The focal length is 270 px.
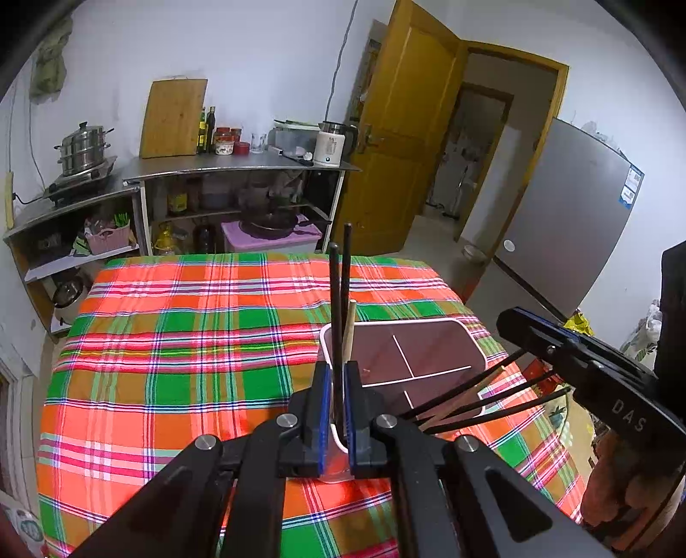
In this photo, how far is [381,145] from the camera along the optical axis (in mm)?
1495

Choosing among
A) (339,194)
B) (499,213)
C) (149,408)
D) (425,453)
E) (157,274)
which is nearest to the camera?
(425,453)

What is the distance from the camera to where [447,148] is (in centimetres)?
313.5

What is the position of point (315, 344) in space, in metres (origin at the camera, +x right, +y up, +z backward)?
(-0.036, -0.086, -0.339)

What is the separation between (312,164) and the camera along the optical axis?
3.955 feet

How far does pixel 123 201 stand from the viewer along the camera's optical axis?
777 millimetres

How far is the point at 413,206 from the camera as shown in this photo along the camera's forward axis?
208.1cm

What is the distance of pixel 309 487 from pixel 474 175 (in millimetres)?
4130

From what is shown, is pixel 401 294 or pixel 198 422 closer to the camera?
pixel 198 422

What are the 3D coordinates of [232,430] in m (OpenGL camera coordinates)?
(-0.116, -0.155, -0.224)

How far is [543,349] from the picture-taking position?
0.11 m

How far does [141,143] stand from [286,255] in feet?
4.08

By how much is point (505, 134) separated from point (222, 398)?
3.23 meters

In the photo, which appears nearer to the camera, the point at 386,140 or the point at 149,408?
the point at 149,408

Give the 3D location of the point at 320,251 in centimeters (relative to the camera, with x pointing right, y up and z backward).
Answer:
(-14.2, 17.4, -164.8)

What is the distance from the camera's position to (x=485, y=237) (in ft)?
8.86

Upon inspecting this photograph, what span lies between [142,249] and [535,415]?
4.588 feet

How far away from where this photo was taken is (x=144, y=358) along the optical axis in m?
0.25

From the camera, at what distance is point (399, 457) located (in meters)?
0.06

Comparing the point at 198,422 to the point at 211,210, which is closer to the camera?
the point at 198,422

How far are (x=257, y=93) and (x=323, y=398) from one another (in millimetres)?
1639

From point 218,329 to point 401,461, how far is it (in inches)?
12.67

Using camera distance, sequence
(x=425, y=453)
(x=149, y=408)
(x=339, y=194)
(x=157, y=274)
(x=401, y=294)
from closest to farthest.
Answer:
1. (x=425, y=453)
2. (x=149, y=408)
3. (x=157, y=274)
4. (x=401, y=294)
5. (x=339, y=194)
